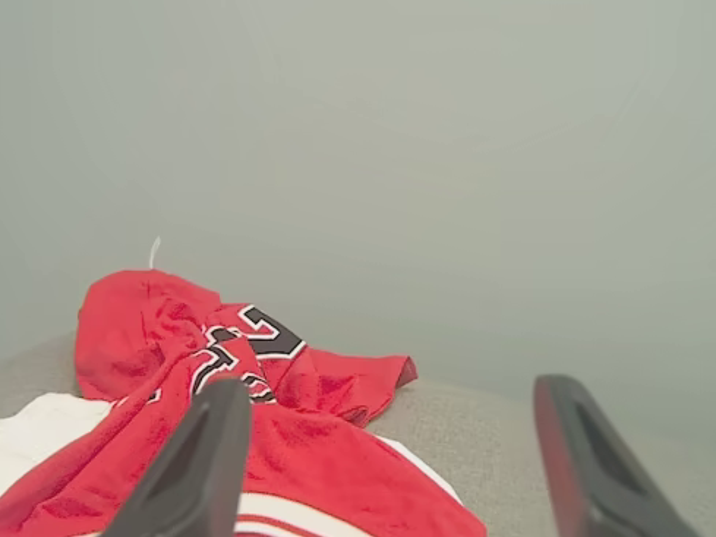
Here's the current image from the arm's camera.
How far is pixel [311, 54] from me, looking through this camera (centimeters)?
72.4
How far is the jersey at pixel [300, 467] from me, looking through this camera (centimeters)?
31.6
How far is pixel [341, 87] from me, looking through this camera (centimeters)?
72.8
